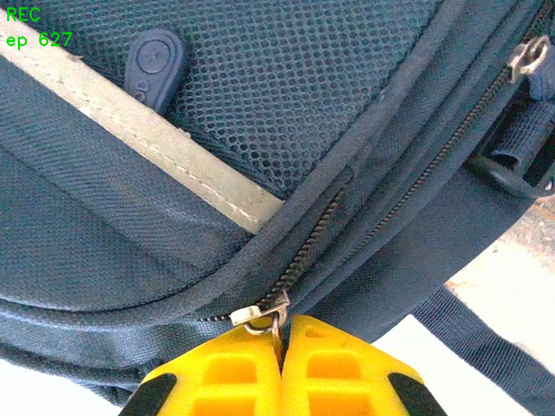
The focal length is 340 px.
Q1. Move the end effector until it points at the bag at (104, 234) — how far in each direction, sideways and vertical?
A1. 4.4cm left, 3.0cm up.

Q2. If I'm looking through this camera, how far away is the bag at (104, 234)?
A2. Approx. 8.4cm.

